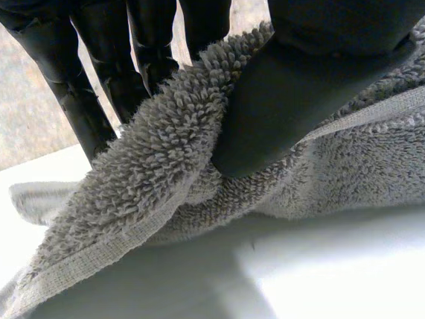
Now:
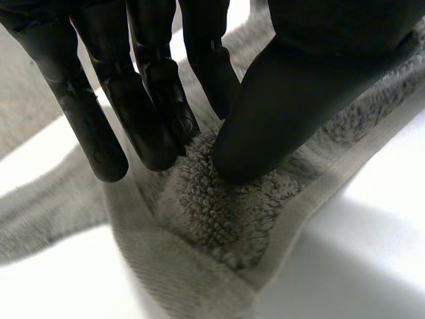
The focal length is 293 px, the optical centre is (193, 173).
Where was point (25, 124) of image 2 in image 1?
[72, 134]
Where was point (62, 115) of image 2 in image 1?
hidden
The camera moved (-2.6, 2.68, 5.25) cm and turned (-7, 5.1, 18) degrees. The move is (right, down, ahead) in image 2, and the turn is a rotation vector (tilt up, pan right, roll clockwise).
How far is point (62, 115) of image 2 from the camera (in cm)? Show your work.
Same point in image 1: hidden, so can't triangulate
Depth ~ 56.3 cm
